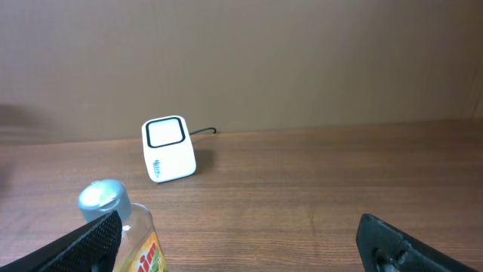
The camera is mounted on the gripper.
The camera is separated from the white scanner by 0.45 m.
A grasp on the white scanner requires a jaw opening of about 0.09 m.
